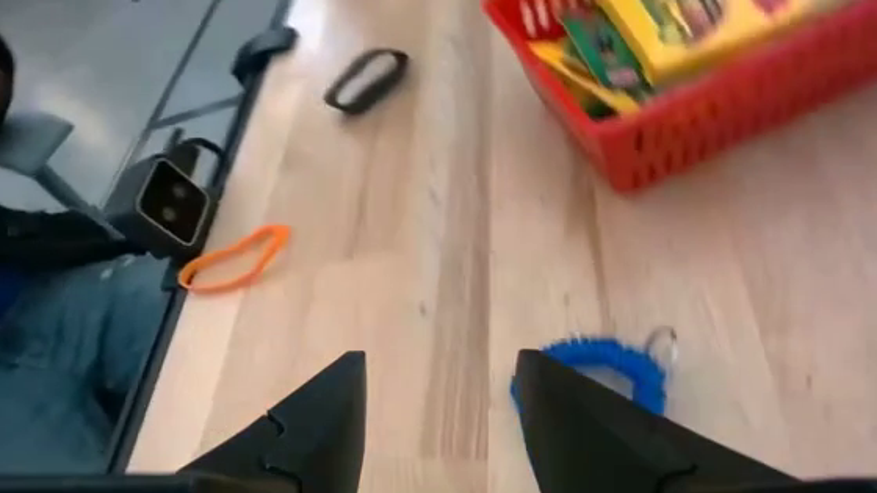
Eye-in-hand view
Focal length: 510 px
Q: How much up or down, in end-effector terms, separates the jaws' aim from the red basket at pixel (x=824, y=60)?
a. up by 67 mm b. down by 67 mm
A: a
Q: remaining TCP advance to the red basket?
a. 18 mm b. 93 mm c. 54 mm d. 31 mm
A: b
Q: I need to center on the red basket. Shift left or right?
a. right b. left
A: a
